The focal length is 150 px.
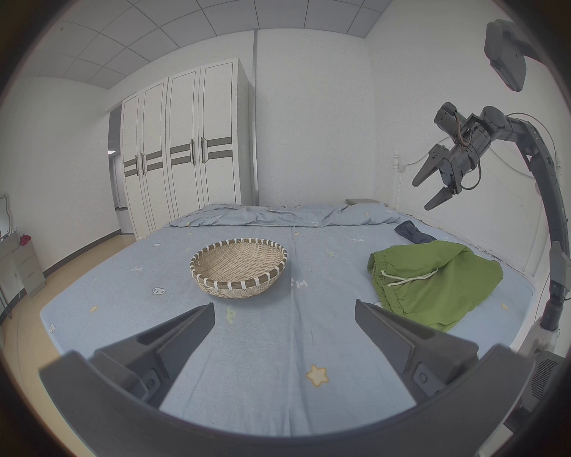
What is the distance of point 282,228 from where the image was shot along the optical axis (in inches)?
33.66

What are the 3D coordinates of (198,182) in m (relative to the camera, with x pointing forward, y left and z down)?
(1.339, 0.843, -0.447)

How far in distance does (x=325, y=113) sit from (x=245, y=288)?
6.744ft

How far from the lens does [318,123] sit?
5.294 feet

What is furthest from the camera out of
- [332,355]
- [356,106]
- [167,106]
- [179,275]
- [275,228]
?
[356,106]

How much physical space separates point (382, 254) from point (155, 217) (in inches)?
81.56

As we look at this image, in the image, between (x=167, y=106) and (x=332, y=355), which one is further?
(x=167, y=106)

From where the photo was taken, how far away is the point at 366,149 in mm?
1701

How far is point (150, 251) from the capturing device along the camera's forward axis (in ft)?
1.901

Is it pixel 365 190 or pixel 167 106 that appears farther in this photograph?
pixel 365 190

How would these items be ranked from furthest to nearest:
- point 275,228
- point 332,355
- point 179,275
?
point 275,228 → point 179,275 → point 332,355

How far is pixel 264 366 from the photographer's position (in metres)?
0.200

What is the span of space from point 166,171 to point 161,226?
634 millimetres

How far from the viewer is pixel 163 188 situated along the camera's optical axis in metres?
1.338

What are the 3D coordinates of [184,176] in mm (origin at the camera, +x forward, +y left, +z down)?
(1310, 1001, -521)

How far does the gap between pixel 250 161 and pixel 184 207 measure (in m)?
0.917

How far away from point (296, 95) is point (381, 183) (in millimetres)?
1479

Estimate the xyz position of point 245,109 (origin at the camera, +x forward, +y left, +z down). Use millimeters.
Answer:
(1403, 437, -1307)

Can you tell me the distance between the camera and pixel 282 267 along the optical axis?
1.203ft

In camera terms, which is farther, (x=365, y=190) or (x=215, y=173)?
(x=365, y=190)

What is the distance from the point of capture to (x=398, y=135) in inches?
46.31

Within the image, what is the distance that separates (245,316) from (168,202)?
1663 millimetres

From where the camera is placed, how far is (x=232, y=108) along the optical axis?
112.7 cm
